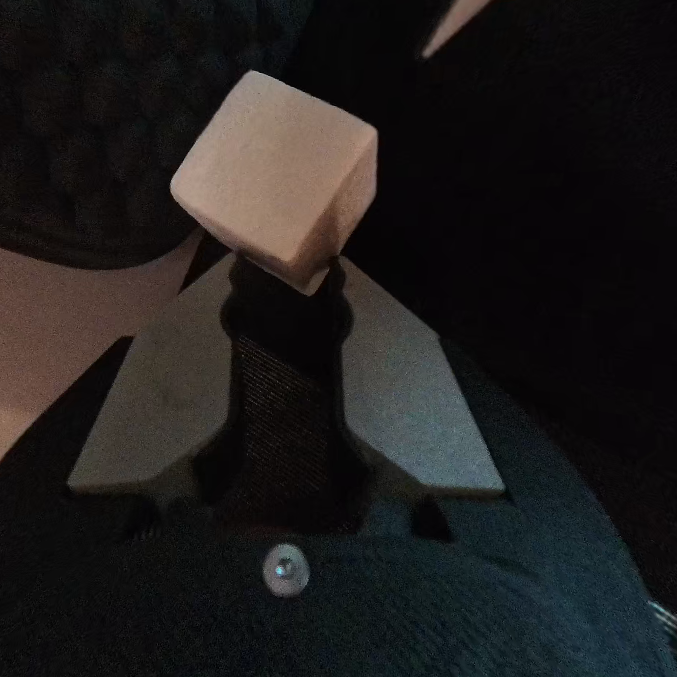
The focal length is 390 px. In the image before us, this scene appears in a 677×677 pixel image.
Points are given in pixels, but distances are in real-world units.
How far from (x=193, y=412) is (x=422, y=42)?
10.2 centimetres

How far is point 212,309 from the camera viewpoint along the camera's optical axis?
3.89 inches

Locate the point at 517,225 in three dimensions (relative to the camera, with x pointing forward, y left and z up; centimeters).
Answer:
(14.3, -6.1, 4.1)

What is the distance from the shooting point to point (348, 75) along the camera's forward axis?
15.1 centimetres

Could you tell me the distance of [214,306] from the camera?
3.93 inches

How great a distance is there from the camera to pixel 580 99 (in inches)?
5.08

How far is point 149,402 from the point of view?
7.5 cm

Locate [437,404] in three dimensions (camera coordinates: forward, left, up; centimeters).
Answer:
(8.2, -1.9, -1.2)

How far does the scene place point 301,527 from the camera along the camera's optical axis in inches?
6.17

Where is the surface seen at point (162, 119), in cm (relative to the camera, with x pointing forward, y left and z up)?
(11.3, 5.6, 7.0)

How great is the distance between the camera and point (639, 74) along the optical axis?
4.69 inches

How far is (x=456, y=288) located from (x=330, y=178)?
0.066 meters

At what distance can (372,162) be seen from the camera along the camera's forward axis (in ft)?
0.416

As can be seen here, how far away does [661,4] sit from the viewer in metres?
0.116

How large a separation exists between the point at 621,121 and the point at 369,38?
9.3 centimetres

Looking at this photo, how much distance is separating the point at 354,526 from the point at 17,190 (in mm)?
154
